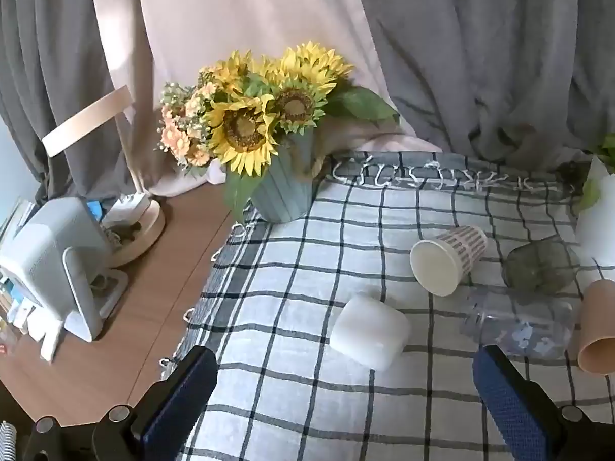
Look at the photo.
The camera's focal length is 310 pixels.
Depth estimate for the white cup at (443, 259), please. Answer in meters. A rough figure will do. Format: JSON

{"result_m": 0.35}

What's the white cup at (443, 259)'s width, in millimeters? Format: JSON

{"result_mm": 61}

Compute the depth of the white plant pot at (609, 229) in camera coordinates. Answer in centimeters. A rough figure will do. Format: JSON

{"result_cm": 35}

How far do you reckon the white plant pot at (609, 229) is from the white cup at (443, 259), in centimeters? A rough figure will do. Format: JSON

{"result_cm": 29}

